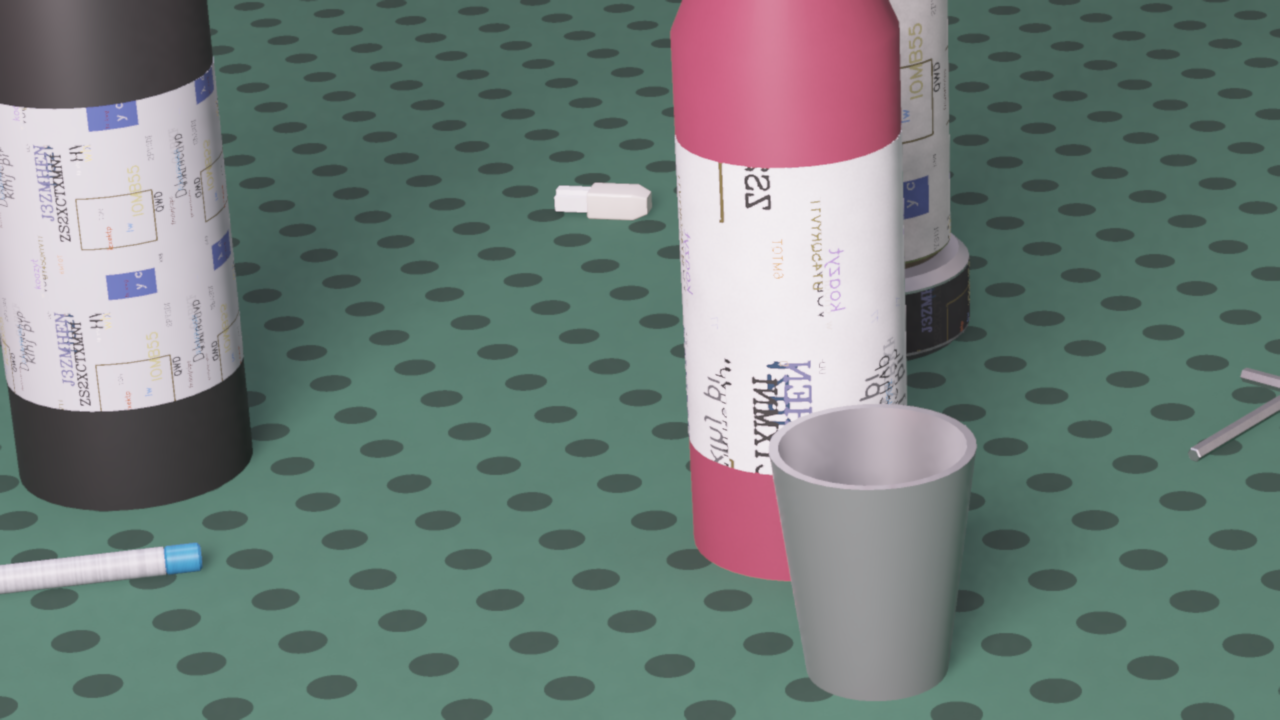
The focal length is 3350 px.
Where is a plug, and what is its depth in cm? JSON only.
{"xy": [605, 201], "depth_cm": 148.1}
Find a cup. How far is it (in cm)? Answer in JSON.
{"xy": [874, 542], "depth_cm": 103.9}
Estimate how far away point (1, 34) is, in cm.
116.4
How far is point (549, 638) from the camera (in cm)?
111.9
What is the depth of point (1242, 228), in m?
1.438
